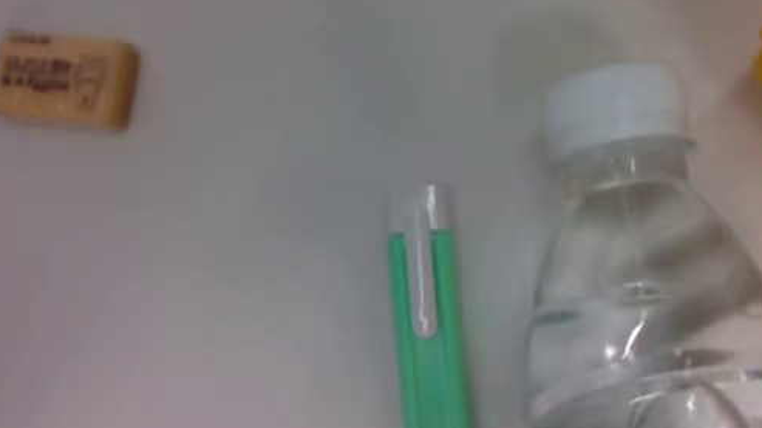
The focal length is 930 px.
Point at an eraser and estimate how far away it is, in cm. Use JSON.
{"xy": [65, 81], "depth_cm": 23.6}
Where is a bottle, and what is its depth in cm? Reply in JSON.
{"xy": [663, 320], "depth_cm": 20.0}
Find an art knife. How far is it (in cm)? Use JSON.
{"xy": [433, 351], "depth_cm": 21.8}
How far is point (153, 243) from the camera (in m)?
0.237
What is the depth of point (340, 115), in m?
0.242
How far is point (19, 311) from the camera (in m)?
0.234
